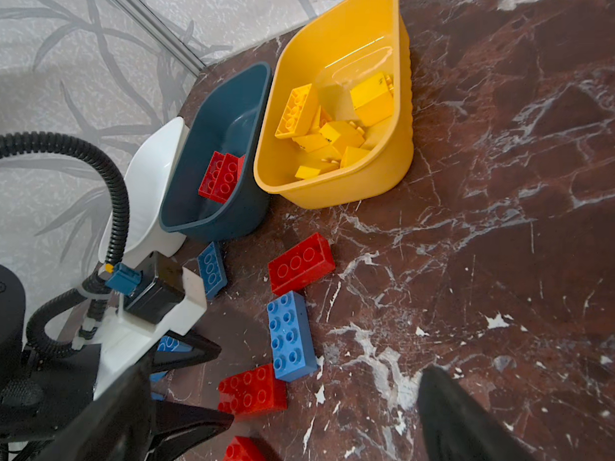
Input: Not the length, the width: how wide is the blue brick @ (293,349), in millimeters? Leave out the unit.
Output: 36
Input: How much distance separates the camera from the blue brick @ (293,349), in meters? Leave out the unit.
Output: 0.288
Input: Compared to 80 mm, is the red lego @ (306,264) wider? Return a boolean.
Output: false
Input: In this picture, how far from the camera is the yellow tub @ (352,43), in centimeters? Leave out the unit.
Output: 44.6
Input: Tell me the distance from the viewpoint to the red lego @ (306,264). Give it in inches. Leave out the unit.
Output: 12.8
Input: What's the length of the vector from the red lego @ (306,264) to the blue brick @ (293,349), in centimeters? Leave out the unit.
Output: 7.2
